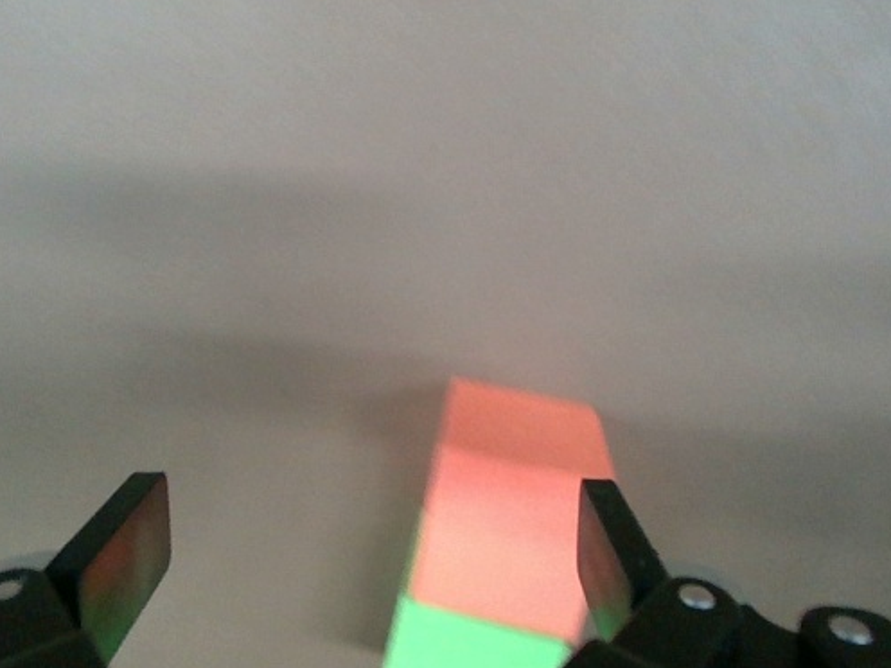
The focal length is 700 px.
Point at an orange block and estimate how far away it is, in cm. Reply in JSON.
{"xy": [514, 457], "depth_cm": 22.9}
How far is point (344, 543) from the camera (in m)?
0.307
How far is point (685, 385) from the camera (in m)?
0.270
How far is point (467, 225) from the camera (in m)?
0.269
